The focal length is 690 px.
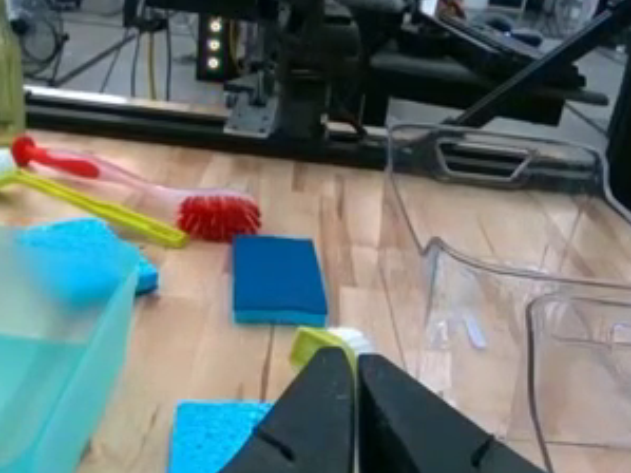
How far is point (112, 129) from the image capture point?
3.006 feet

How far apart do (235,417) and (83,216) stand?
1.285 feet

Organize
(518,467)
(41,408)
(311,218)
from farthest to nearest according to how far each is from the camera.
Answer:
(311,218) → (41,408) → (518,467)

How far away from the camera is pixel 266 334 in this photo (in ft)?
1.671

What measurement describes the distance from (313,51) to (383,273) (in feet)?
0.888

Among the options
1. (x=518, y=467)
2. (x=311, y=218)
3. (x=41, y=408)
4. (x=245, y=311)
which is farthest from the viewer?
(x=311, y=218)

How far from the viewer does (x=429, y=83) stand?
154.2 centimetres

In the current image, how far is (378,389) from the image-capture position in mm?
89

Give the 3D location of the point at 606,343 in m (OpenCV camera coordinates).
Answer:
(0.167, 0.062, 0.394)

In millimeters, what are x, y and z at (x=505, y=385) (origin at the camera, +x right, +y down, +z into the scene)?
(124, 97, 446)

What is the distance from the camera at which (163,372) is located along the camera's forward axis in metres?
0.448

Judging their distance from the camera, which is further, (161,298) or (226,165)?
(226,165)

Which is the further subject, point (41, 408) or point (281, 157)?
point (281, 157)

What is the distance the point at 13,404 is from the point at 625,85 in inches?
34.07

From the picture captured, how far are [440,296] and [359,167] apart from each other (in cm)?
43.1

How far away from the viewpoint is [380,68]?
5.070 feet

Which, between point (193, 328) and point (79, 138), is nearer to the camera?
point (193, 328)

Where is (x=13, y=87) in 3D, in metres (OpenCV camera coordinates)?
(-0.319, -0.157, 0.716)

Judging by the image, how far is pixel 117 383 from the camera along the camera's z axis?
1.411 ft

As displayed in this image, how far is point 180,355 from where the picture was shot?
0.468 m

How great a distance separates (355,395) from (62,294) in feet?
1.259

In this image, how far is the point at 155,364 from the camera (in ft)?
1.499

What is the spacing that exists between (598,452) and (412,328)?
0.584 feet
